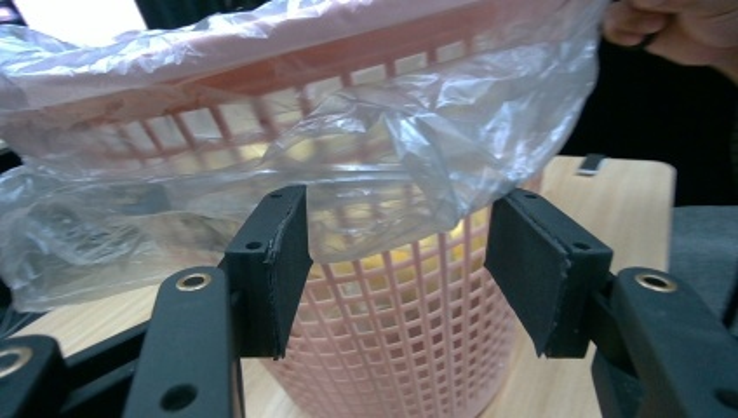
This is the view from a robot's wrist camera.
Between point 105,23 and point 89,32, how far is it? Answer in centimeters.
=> 8.5 cm.
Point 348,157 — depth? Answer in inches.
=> 3.9 in.
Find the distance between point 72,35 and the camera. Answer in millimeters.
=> 1618 mm.
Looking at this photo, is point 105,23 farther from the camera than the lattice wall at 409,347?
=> Yes.
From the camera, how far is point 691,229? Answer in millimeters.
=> 1258 mm.
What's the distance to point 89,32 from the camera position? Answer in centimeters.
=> 166.7 cm.
